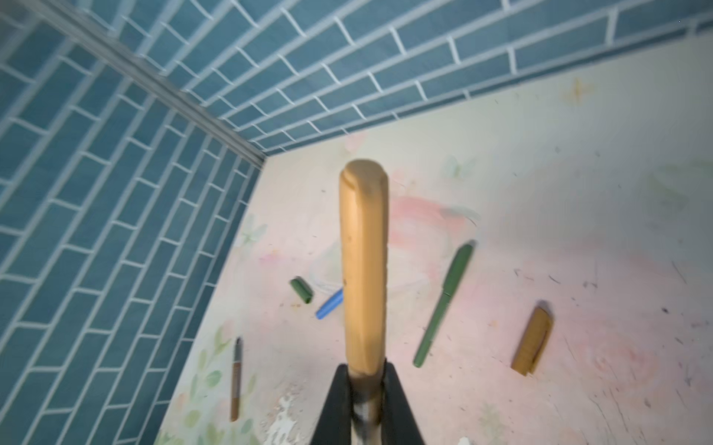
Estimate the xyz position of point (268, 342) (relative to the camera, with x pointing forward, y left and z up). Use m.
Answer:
(0.424, 0.160, -0.174)

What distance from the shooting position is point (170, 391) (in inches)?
22.37

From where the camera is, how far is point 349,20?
330 millimetres

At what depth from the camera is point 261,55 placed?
0.414m

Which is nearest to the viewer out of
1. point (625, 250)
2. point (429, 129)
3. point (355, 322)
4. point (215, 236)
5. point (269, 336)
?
point (355, 322)

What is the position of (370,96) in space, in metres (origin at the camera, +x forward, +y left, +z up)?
(0.433, -0.014, 0.221)

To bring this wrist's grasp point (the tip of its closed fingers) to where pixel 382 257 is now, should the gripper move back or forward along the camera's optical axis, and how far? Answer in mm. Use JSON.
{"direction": "back", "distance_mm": 35}

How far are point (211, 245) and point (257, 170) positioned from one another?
234 millimetres

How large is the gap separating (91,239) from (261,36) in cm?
46.4

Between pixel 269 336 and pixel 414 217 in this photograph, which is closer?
pixel 414 217

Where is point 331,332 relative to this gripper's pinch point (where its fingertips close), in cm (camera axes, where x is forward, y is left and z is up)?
(26.5, 4.4, -8.3)

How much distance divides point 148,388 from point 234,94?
2.012 ft

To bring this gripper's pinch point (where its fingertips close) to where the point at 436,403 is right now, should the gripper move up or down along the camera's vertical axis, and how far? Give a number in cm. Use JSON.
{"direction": "down", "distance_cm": 11.2}

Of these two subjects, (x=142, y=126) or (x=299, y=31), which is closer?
(x=299, y=31)

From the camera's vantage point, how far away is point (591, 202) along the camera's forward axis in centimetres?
24.6

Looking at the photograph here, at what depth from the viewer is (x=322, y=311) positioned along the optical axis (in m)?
0.369

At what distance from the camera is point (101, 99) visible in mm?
475

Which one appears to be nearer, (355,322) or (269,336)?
(355,322)

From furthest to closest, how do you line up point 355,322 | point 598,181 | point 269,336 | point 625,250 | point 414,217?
1. point 269,336
2. point 414,217
3. point 598,181
4. point 625,250
5. point 355,322

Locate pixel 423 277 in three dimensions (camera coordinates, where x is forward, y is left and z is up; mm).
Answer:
(313, -75, -52)

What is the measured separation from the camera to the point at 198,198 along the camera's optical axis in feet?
1.996

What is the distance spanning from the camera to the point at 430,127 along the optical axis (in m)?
0.396

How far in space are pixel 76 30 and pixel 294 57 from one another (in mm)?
401

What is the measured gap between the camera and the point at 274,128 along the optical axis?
1.927 ft

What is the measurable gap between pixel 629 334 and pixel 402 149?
33.0 centimetres

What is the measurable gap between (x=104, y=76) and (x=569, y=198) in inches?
30.59

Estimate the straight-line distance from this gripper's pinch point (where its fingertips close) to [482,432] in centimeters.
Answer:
20.9
